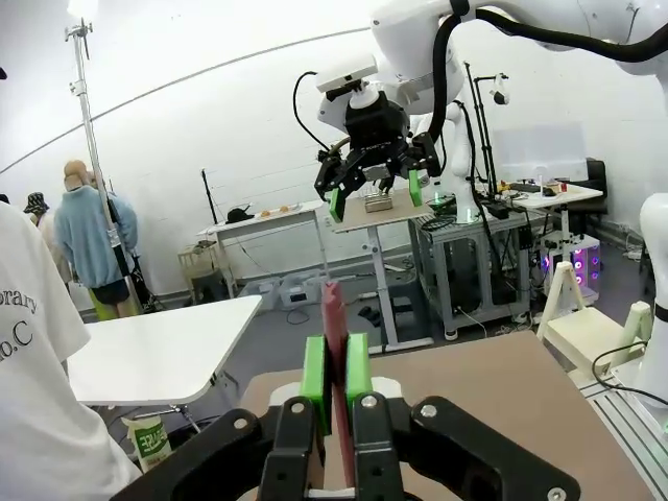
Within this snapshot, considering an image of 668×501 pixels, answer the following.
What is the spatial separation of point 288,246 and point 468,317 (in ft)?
7.834

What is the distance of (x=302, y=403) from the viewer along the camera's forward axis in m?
0.113

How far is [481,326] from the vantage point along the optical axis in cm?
242.4

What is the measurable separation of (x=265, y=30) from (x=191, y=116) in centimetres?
125.1

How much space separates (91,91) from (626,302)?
590.9 centimetres

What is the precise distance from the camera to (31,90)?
11.909ft

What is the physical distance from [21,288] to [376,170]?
1.628 ft

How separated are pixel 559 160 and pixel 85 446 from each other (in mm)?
2559

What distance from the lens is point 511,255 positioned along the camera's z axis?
2368 millimetres

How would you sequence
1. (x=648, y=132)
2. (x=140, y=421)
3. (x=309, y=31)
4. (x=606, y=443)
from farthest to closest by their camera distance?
(x=309, y=31) > (x=648, y=132) > (x=140, y=421) > (x=606, y=443)

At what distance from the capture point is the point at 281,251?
13.827 ft

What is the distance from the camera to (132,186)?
402.3 centimetres

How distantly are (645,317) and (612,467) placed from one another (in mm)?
562

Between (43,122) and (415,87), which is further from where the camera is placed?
(43,122)

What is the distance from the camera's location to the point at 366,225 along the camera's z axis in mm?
2136

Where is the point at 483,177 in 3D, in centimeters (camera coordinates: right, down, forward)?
(113.4, -61.9, 273.6)

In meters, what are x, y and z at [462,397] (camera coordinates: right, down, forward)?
(0.210, 0.232, 0.580)

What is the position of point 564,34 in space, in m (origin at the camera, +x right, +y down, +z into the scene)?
(0.299, -0.294, 0.373)

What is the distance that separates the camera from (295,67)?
366.5 cm

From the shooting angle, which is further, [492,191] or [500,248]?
[492,191]

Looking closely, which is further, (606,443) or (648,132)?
(648,132)

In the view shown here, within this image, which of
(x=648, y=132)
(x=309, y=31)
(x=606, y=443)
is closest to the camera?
(x=606, y=443)

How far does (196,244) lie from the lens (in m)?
4.151
